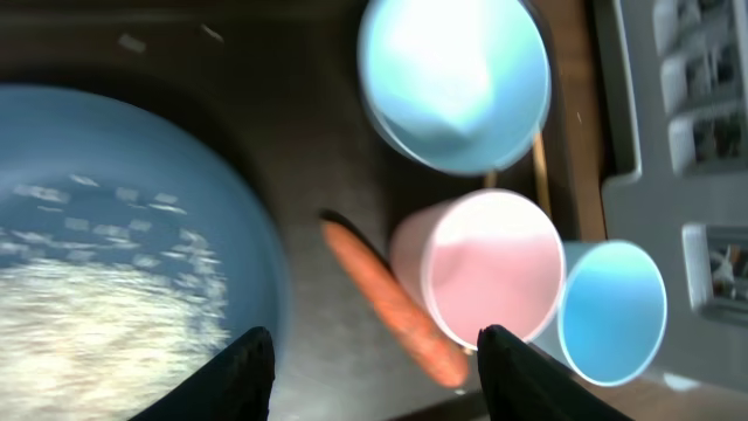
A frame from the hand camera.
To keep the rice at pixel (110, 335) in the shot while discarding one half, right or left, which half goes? Right.
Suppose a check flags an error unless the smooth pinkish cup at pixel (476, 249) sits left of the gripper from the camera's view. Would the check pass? No.
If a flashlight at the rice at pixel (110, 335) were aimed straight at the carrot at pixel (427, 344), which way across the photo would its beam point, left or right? Right.
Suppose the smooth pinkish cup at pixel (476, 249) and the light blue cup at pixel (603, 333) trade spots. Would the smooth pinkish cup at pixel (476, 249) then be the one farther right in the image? Yes.
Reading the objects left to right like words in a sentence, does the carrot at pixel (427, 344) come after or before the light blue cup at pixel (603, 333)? Before.
